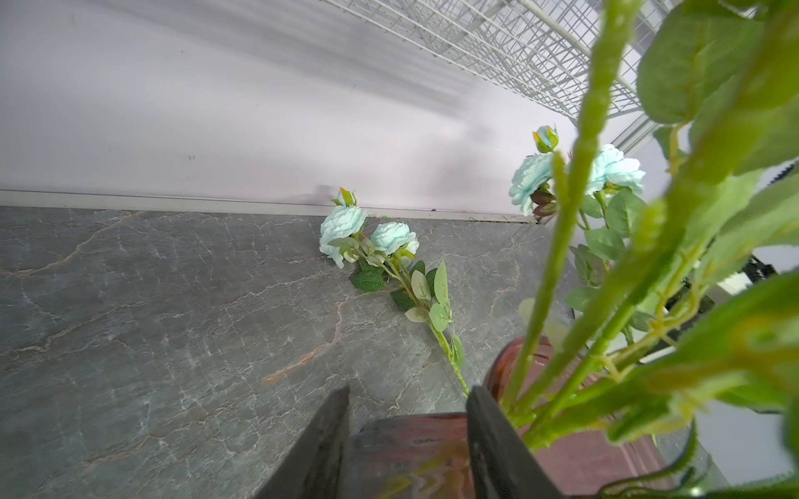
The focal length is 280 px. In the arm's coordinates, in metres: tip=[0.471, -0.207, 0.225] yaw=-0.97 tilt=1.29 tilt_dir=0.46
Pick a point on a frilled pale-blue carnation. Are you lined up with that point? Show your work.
Frilled pale-blue carnation: pixel (342, 222)
Where the gripper would land if lowered vertically: (289, 485)
Gap right in the image ≈ -0.013 m, ignoring height (the point only appears right of the landing spot because of the viewpoint)
Gap up in the image ≈ 0.218 m
Image right, in the arm's axes = (cos(yaw), sin(yaw)) = (cos(-0.97), sin(-0.97)) = (0.565, -0.825)
Image up, in the arm's axes = (-sin(yaw), cos(yaw)) = (0.825, 0.565)
Move = gap right × image right + gap up × image up = -0.013 × (0.565, -0.825) + 0.218 × (0.825, 0.565) = (0.173, 0.134) m
Goal = tip + move = (0.471, -0.207) + (0.173, 0.134) = (0.644, -0.073) m
Distance to move = √(0.173² + 0.134²) = 0.219 m
Lined up (within 0.02 m)? 0.219 ≥ 0.02, so no
